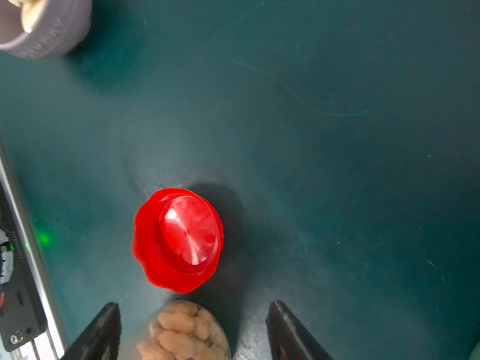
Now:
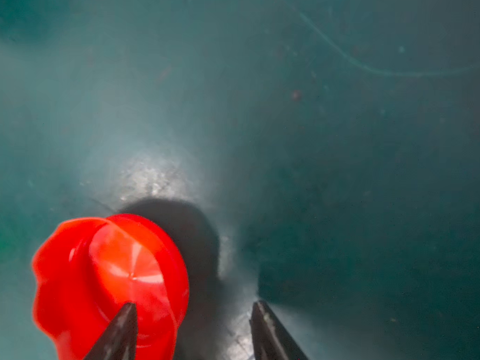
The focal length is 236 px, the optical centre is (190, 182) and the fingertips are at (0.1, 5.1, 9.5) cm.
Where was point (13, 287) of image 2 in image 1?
[97, 249]
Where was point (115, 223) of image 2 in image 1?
[183, 193]
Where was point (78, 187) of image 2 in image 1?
[151, 179]
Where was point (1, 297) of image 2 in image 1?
[88, 257]
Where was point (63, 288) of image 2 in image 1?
[148, 234]
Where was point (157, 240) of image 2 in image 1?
[206, 204]
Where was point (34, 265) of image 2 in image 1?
[134, 218]
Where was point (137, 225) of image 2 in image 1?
[196, 195]
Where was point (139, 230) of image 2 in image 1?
[196, 198]
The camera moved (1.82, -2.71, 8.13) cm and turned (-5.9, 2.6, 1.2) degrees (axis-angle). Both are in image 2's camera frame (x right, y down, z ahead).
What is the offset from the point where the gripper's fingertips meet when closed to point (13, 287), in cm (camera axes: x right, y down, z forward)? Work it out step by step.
Same point in image 1: (97, 249)
Lens distortion: small
With the camera's turn undone = (97, 249) rotated by (5.9, -2.6, -1.2) degrees = (88, 226)
Parallax in x = 88 - 13 = 75 px
Pixels from centre = 88 - 190 = -102 px
Depth = (focal length · move right - pixels from centre · move ahead) / parallax = (236 · 1.82 - (-102) · 8.13) / 75 = (429.52 - (-829.26)) / 75 = 1258.78 / 75 = 16.8 cm
Right of the camera ≈ -12.7 cm
Down from the camera ≈ 7.0 cm
From the fingertips = (right, down, depth) - fingertips = (-12.7, 7.0, 16.8) - (0.1, 5.1, 9.5) = (-12.8, 1.9, 7.3) cm
Would closing now pinch that exact spot? no
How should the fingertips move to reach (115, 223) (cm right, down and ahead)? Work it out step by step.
Same point in image 1: (183, 193)
Lens distortion: small
With the camera's turn undone = (183, 193) rotated by (5.9, -2.6, -1.2) degrees = (172, 169)
Parallax in x = 172 - 115 = 57 px
Pixels from centre = 172 - 190 = -18 px
Depth = (focal length · move right - pixels from centre · move ahead) / parallax = (236 · 1.82 - (-18) · 8.13) / 57 = (429.52 - (-146.34)) / 57 = 575.86 / 57 = 10.1 cm
Right of the camera ≈ -3.2 cm
Down from the camera ≈ 1.6 cm
From the fingertips = (right, down, depth) - fingertips = (-3.2, 1.6, 10.1) - (0.1, 5.1, 9.5) = (-3.3, -3.5, 0.6) cm
Would closing now pinch that exact spot? no
